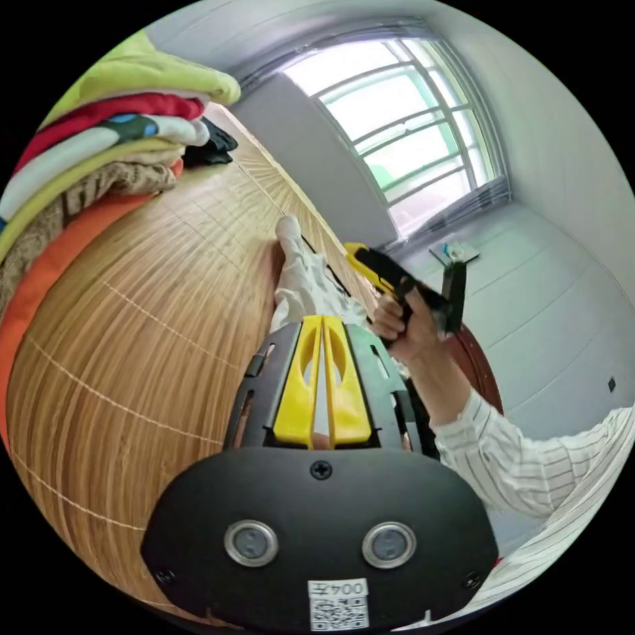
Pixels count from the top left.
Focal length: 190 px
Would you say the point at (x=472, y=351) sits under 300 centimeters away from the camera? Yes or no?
Yes

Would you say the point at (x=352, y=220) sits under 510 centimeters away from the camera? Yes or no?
Yes

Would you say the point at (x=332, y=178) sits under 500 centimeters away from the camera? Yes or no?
Yes

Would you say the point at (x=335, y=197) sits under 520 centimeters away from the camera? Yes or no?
Yes

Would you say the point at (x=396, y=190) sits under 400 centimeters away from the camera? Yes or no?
Yes

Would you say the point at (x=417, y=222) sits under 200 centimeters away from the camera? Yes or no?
No

